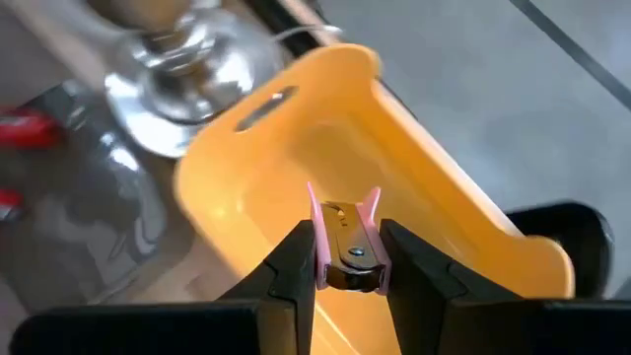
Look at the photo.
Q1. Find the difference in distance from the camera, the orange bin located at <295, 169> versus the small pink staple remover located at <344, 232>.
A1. The gap is 14.9 centimeters.

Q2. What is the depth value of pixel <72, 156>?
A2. That's 24.6 centimeters.

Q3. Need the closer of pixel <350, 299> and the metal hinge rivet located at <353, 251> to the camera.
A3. It's the metal hinge rivet located at <353, 251>.

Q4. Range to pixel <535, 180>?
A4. 117.5 centimeters from the camera.

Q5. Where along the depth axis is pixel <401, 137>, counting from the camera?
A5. I'd say 22.7 centimeters.

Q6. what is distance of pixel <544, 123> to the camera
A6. Maybe 123.5 centimeters.

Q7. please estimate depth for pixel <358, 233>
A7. Its depth is about 10.2 centimeters.

